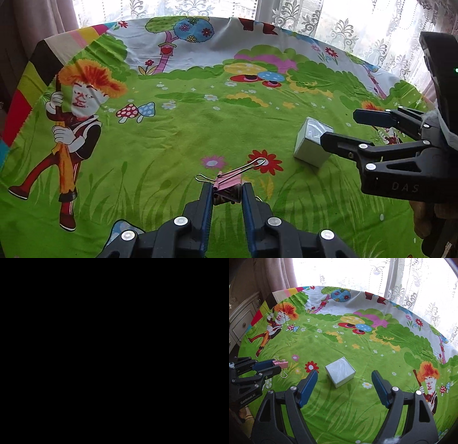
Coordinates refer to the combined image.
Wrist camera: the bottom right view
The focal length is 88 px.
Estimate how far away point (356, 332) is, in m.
0.270
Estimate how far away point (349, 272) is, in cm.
35.5
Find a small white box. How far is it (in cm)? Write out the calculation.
Location: (340, 373)
Edges: (329, 378), (351, 365)
Span in pixels = √((351 - 329)² + (378 - 365)²) = 26 px
Actual span ≈ 4.5 cm
Distance from the camera = focal length · actual span / span in pixels = 88 · 4.5 / 26 = 15.2 cm
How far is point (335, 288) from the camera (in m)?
0.394
